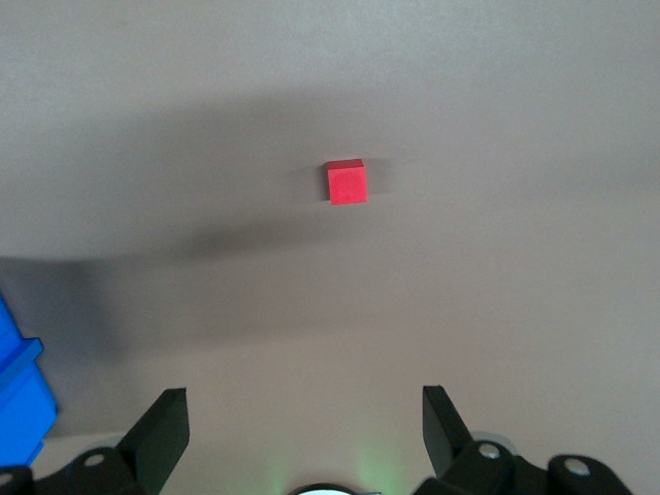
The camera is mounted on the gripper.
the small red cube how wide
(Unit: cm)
around 4 centimetres
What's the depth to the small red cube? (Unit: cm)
around 38 centimetres
